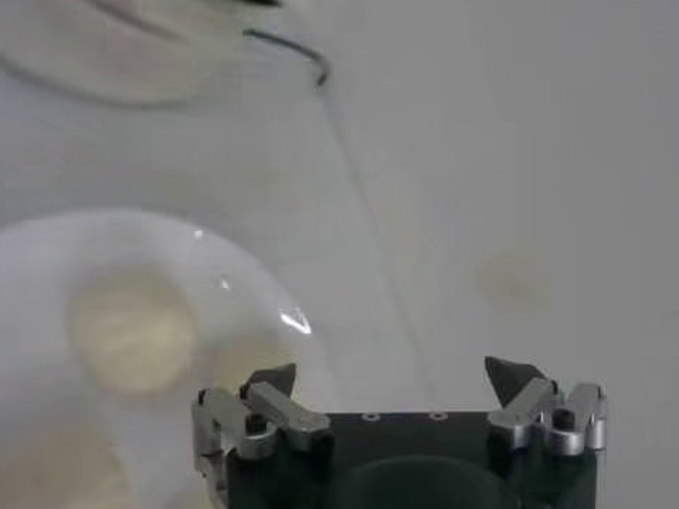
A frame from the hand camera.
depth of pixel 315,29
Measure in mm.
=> 678 millimetres.
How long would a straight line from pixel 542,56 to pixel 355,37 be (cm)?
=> 25.6 centimetres.
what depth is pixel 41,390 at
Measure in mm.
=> 277 millimetres.
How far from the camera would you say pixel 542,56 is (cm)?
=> 50.0 centimetres.
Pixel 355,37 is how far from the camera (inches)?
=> 25.1 inches.
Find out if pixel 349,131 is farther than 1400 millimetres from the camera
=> No.
